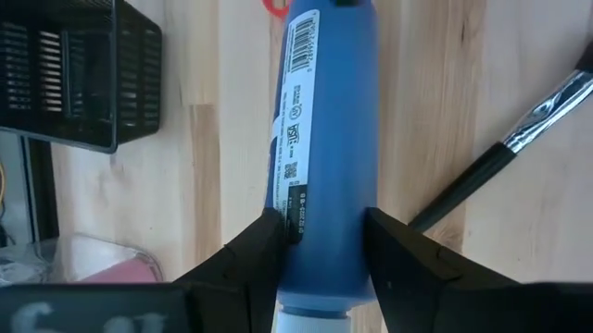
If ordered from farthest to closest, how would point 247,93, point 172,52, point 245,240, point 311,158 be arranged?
1. point 172,52
2. point 247,93
3. point 311,158
4. point 245,240

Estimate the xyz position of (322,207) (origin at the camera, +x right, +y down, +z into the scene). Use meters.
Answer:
(0.008, 0.012, 0.096)

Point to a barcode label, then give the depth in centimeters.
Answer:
(295, 111), 10.9 centimeters

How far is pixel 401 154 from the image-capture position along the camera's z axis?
0.182m

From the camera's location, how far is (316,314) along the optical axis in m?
0.093

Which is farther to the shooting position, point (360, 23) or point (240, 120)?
point (240, 120)

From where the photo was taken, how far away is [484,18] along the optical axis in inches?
6.21

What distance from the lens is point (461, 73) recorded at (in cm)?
16.5

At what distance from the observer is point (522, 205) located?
0.161 meters

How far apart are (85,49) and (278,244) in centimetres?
30.5

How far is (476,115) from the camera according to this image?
164mm

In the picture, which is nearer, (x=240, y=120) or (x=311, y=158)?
(x=311, y=158)

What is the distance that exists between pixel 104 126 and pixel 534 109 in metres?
0.314

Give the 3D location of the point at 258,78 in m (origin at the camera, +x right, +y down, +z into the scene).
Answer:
(-0.028, -0.065, 0.214)

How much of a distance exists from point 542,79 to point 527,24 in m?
0.029

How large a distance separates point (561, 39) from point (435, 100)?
62mm

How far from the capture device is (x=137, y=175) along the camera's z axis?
27.5cm

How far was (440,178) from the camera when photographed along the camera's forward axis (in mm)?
175
